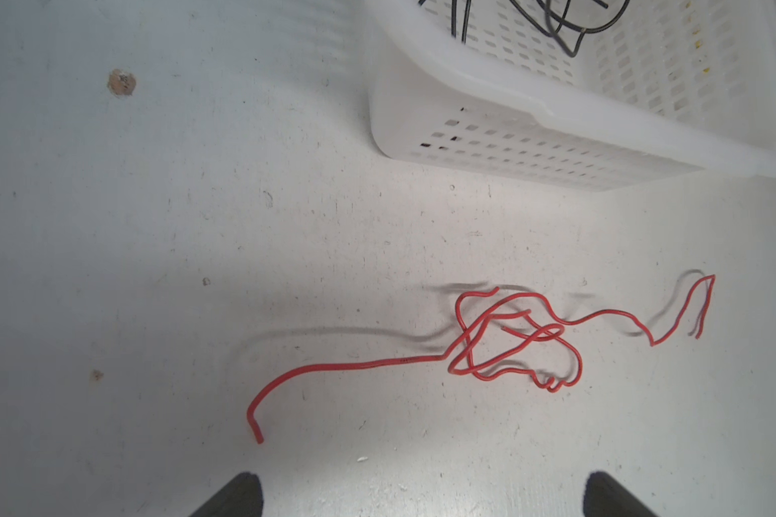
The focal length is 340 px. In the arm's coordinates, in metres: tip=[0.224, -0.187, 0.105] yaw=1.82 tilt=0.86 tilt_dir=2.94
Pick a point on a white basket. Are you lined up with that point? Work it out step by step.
White basket: pixel (547, 147)
Where the gripper would land if it went straight down: (332, 451)
Error right in the picture ≈ 0.090 m
Error up in the picture ≈ 0.146 m
Picture right, in the arm's axes = (cos(yaw), sin(yaw)) = (cos(1.82), sin(1.82)) = (-0.247, 0.969)
Picture up, in the arm's axes = (-sin(yaw), cos(yaw)) = (-0.969, -0.247)
Move = error right × picture right + error up × picture up = 0.090 × (-0.247, 0.969) + 0.146 × (-0.969, -0.247) = (-0.164, 0.051) m
Goal = tip + move = (0.224, -0.187) + (-0.164, 0.051) = (0.060, -0.136) m
Distance to move = √((-0.164)² + 0.051²) = 0.172 m
Lined up (within 0.02 m)? 0.172 ≥ 0.02, so no
